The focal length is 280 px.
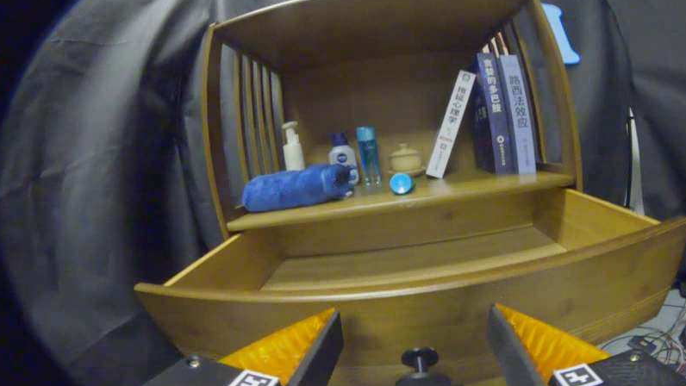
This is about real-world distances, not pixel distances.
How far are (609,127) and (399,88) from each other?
0.702 metres

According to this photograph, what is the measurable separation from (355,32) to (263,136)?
315 mm

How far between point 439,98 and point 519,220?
0.368 metres

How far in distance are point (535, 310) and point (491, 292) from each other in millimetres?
38

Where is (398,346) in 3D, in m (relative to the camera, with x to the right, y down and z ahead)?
(0.028, 0.107, 0.145)

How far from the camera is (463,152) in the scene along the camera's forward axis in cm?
59.4

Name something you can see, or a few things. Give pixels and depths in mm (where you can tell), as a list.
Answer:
- small blue ball (402,183)
- dark round knob (420,376)
- countertop (461,188)
- rolled blue towel (296,188)
- white pump bottle (293,147): 585 mm
- blue-capped white bottle (343,153): 582 mm

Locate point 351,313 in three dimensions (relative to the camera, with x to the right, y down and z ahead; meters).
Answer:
(0.001, 0.077, 0.148)

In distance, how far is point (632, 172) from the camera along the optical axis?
60.1cm

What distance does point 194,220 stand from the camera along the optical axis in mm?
803

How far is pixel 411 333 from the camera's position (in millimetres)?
142

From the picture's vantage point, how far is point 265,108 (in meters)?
0.631

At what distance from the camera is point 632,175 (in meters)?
0.602

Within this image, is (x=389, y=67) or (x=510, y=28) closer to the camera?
(x=510, y=28)

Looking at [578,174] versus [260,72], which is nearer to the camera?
[578,174]

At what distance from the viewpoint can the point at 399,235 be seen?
1.643 feet

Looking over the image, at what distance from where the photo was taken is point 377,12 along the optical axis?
40.8cm
